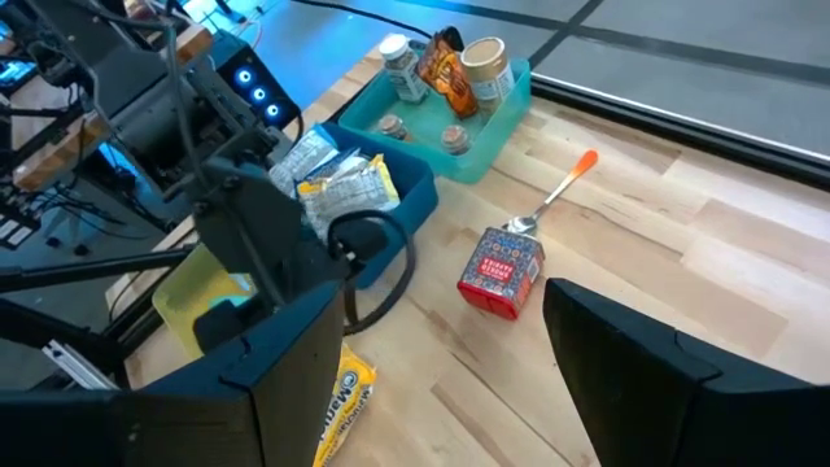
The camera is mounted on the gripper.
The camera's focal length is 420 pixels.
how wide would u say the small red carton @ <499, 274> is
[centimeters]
6.8 cm

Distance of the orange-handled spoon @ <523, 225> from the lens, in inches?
19.8 in

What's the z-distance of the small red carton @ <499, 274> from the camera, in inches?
17.4 in

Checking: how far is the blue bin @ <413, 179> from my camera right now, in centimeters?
57.9 cm

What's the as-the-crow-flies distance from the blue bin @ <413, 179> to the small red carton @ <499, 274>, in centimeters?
20.1 cm

